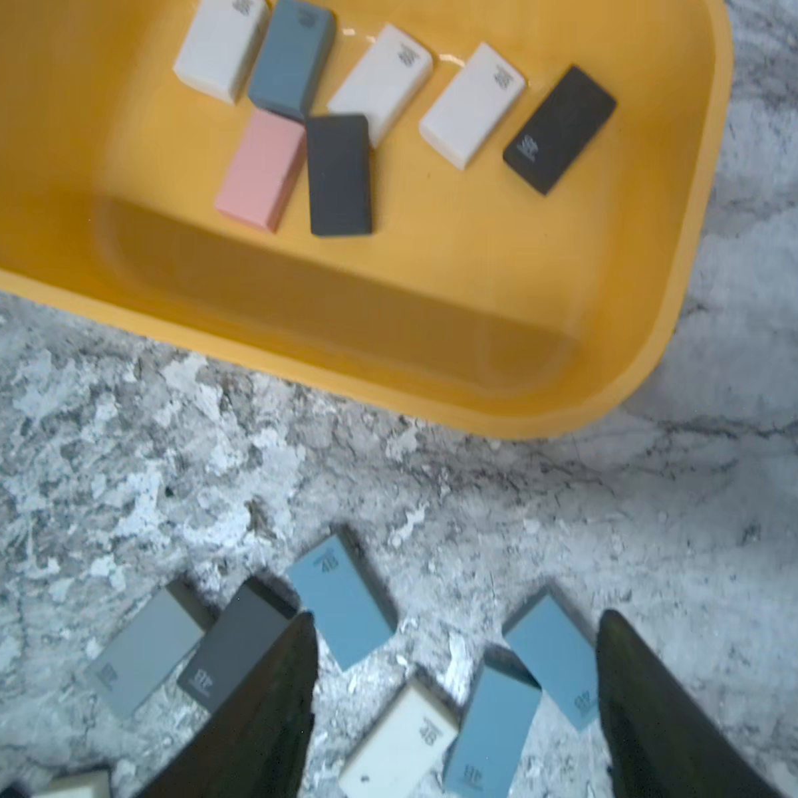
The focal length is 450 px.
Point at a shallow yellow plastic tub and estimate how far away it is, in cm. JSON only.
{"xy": [489, 320], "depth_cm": 19.8}
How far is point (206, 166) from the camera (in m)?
0.205
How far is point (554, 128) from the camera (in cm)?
19.0
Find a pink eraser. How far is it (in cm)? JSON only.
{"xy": [263, 170], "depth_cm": 19.3}
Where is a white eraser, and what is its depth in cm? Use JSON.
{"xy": [458, 123], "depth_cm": 19.3}
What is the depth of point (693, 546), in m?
0.189
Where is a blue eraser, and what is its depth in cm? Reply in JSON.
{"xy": [285, 73], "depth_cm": 19.5}
